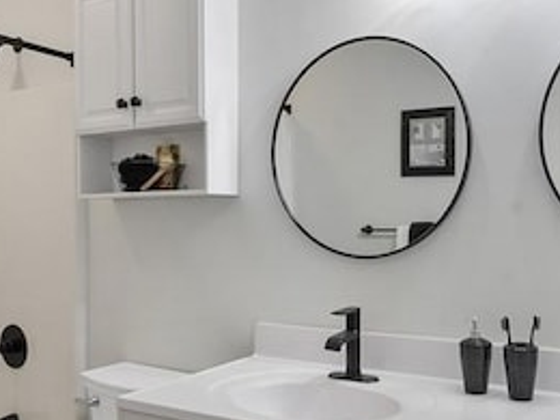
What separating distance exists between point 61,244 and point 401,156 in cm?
141

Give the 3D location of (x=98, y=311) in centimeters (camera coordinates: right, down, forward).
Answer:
(-67, 38, 238)

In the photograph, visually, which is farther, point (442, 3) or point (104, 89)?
point (104, 89)

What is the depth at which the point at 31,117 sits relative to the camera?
99.4 inches

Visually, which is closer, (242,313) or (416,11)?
(416,11)

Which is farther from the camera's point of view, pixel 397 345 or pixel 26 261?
pixel 26 261

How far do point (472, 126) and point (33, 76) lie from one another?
6.23 feet

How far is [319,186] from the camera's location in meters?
1.84

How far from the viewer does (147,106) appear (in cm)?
199

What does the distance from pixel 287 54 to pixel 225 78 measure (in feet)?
0.69

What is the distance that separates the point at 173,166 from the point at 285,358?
73 centimetres

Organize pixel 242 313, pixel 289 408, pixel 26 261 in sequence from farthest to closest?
pixel 26 261
pixel 242 313
pixel 289 408

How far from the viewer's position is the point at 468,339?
58.3 inches

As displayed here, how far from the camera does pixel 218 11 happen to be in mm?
1948

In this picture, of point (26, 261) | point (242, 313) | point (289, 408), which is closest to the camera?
point (289, 408)

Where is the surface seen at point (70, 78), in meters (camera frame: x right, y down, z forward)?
(-0.82, -0.52, 2.53)

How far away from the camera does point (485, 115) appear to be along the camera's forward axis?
1.58 meters

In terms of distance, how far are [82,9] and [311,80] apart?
0.86 m

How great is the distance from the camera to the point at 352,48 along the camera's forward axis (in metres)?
1.79

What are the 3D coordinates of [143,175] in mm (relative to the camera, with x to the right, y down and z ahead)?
(-439, -113, 2075)

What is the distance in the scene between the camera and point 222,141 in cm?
197

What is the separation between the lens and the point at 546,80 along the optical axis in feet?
4.90

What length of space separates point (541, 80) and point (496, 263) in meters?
0.48
